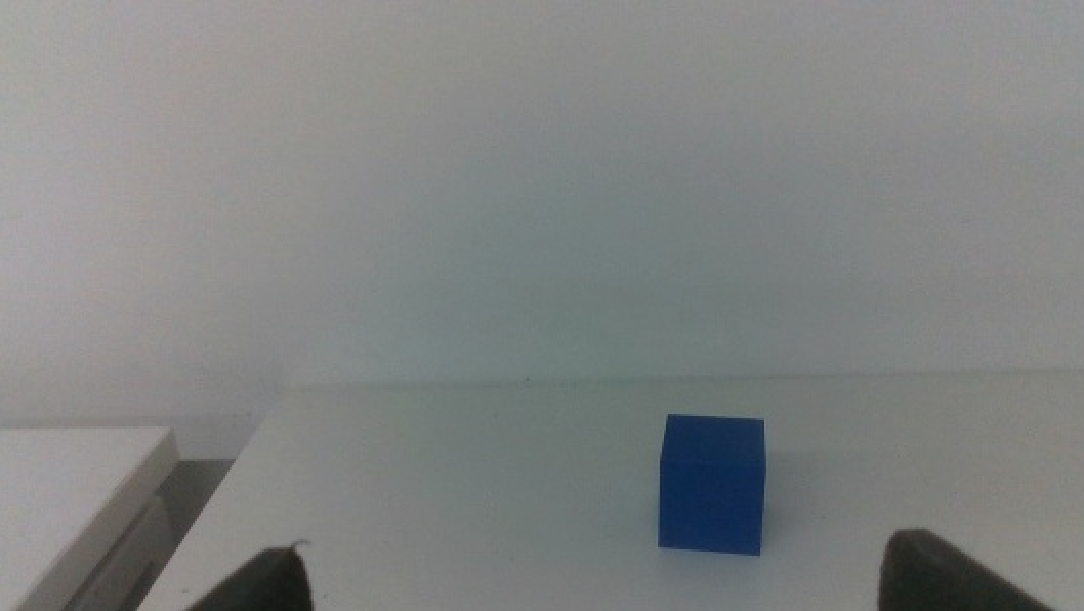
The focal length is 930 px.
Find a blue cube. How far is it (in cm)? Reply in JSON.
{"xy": [714, 447], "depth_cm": 45.7}
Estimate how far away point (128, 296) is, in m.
0.626
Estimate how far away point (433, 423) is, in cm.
60.1
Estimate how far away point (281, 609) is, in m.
0.105
